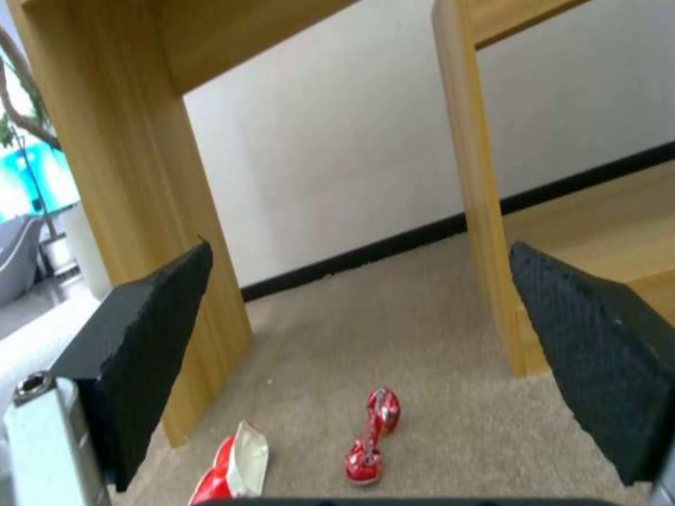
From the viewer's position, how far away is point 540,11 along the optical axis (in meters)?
0.46

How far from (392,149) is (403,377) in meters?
0.65

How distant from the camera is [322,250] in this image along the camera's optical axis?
4.243 feet

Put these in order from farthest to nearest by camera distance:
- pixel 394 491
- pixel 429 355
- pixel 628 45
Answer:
pixel 628 45 > pixel 429 355 > pixel 394 491

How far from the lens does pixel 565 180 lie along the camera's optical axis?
1.11 m

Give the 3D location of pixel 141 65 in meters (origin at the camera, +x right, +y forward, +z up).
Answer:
(-0.476, 0.881, 0.341)

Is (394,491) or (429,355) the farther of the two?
(429,355)

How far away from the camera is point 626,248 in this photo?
60.2cm

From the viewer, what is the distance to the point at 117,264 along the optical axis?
73.5 centimetres

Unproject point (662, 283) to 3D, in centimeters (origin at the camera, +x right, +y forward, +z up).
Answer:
(46.1, 52.2, -3.3)

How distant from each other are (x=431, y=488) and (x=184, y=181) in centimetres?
82.2

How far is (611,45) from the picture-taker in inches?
39.62

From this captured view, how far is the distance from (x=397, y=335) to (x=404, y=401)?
0.582ft

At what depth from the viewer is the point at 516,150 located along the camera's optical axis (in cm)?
111.3

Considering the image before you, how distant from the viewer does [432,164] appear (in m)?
1.16

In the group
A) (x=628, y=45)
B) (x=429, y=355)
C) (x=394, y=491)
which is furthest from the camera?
(x=628, y=45)

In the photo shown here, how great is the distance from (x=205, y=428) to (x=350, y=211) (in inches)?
27.53

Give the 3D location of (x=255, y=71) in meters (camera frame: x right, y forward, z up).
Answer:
(-0.267, 1.191, 0.441)

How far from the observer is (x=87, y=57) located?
2.396ft

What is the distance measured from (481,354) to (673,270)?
284 millimetres

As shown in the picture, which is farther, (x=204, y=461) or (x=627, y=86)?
(x=627, y=86)

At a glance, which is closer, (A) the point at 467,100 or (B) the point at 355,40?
(A) the point at 467,100

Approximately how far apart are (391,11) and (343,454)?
93.8 centimetres
